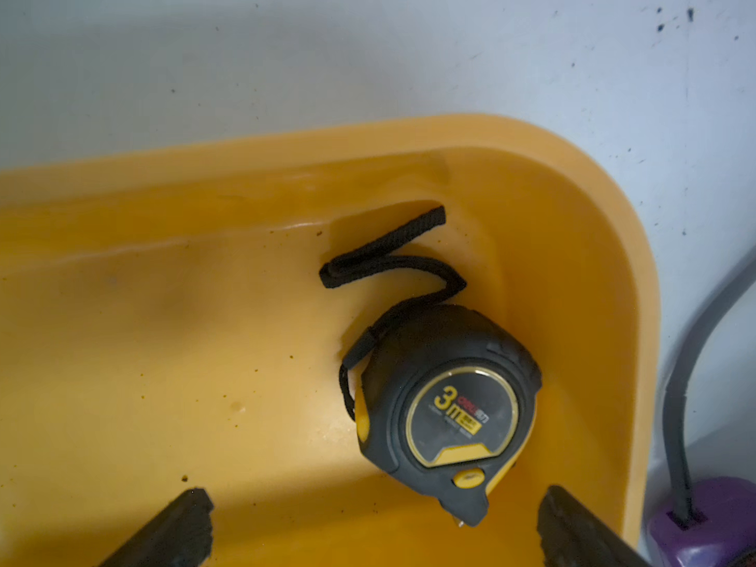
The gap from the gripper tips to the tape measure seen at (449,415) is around 3.6 cm.
